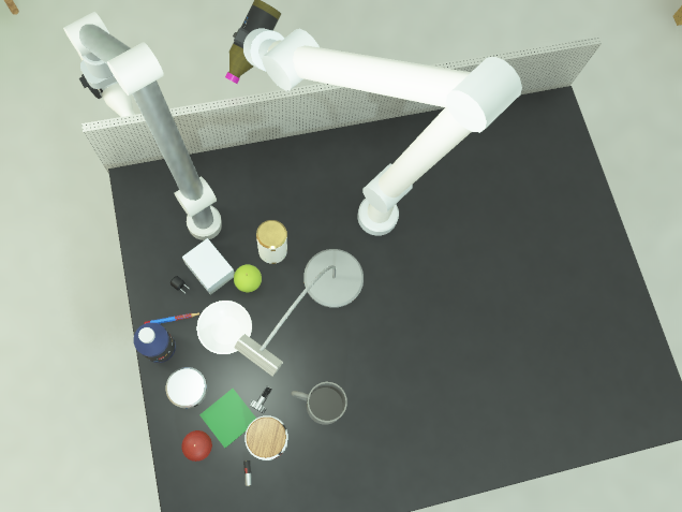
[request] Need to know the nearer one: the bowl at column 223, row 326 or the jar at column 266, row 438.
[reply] The jar is closer.
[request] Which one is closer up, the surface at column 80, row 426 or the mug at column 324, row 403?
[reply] It's the mug at column 324, row 403.
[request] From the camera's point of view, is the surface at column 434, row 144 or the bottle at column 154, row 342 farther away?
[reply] I think the bottle at column 154, row 342.
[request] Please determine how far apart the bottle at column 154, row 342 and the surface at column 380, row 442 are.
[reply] 1.7 ft or so.
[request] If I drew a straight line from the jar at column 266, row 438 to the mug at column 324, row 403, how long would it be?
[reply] ~0.7 ft
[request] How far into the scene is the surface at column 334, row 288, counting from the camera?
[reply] Roughly 5.0 ft.
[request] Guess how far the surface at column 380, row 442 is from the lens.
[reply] 4.8 ft from the camera.
